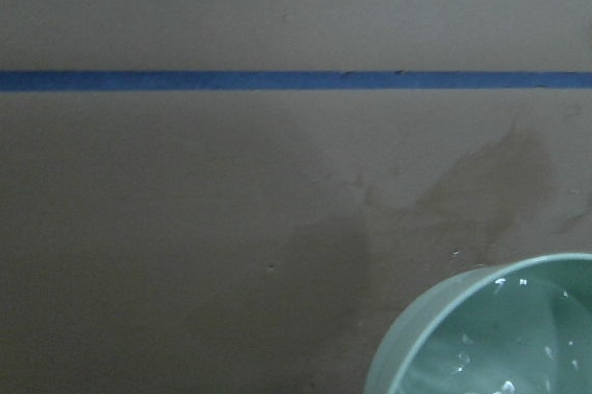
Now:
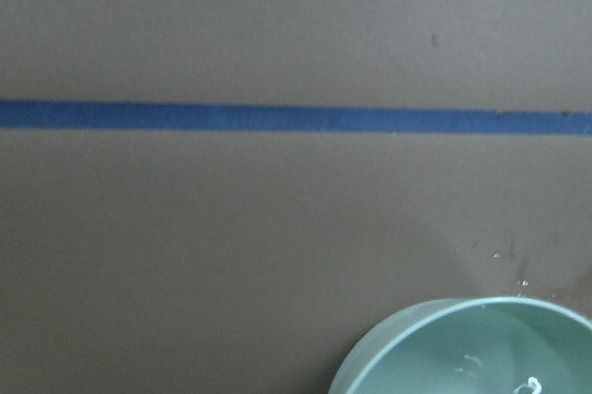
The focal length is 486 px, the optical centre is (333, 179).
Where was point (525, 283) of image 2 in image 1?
[372, 205]
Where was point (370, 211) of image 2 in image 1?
[239, 151]
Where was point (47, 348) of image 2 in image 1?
out of view
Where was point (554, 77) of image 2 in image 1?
[387, 44]
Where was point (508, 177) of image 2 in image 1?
[353, 122]
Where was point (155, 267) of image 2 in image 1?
[63, 197]
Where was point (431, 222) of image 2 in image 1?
[290, 159]
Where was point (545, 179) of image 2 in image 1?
[383, 124]
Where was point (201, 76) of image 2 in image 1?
[96, 49]
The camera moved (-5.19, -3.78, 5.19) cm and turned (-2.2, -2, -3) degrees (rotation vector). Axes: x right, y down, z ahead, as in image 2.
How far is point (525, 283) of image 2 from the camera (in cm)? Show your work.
Match in image 1: (372, 205)
Lens distortion: small
With the camera's turn undone = (372, 205) rotated by (2.2, 2, 3) degrees = (388, 189)
Shift in x = 388 - 525 = -137 px
Pixels from centre = 388 - 333 = 55 px
Depth = (focal length * move right - pixels from centre * move ahead) / shift = (486 * (-5.19) - 55 * 5.19) / (-137) = (-2522.34 - 285.45) / (-137) = -2807.79 / (-137) = 20.5 cm
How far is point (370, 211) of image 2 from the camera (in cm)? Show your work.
Match in image 1: (239, 151)
Lens distortion: small
With the camera's turn undone = (239, 151) rotated by (2.2, 2, 3) degrees = (258, 128)
Shift in x = 258 - 370 = -112 px
Pixels from centre = 258 - 333 = -75 px
Depth = (focal length * move right - pixels from centre * move ahead) / shift = (486 * (-5.19) - (-75) * 5.19) / (-112) = (-2522.34 - (-389.25)) / (-112) = -2133.09 / (-112) = 19.0 cm
